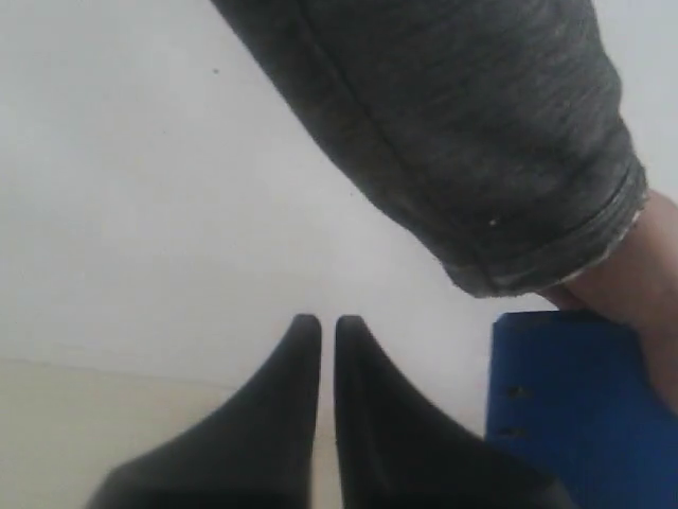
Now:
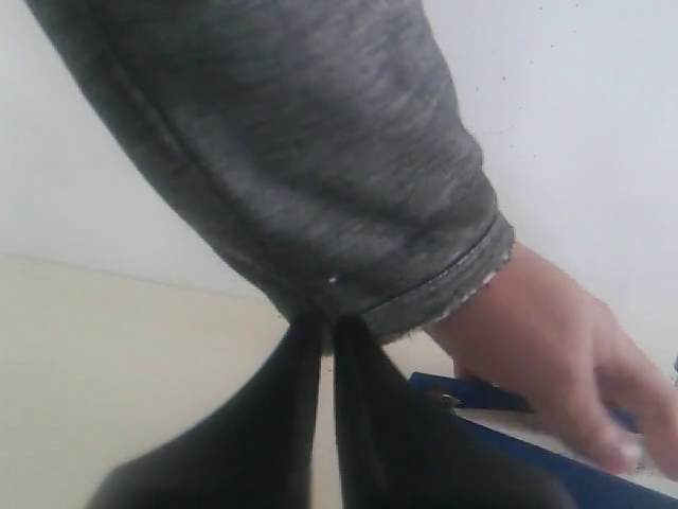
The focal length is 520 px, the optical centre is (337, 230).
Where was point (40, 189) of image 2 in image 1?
out of view
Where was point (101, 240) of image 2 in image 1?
[47, 332]
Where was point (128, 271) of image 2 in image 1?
[76, 363]
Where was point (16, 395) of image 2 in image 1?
out of view
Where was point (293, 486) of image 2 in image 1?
on the gripper
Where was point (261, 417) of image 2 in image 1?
on the gripper
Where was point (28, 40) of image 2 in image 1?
out of view
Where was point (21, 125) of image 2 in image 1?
out of view
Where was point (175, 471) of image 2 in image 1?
on the gripper
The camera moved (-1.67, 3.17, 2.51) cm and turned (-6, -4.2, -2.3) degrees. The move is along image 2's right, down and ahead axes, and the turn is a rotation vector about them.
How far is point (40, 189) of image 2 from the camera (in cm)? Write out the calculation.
Match in image 1: out of view, so can't triangulate
Estimated depth ≈ 70.0 cm
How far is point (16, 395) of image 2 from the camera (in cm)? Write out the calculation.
Match in image 1: out of view, so can't triangulate
Estimated depth ≈ 45.8 cm
